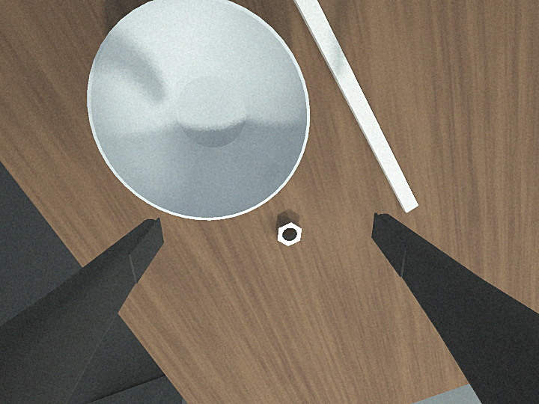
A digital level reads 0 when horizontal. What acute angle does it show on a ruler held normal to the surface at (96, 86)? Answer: 4°
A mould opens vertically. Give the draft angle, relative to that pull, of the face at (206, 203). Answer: 17°
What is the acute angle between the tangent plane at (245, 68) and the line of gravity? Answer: 42°
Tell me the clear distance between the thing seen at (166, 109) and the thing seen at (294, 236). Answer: 56 millimetres
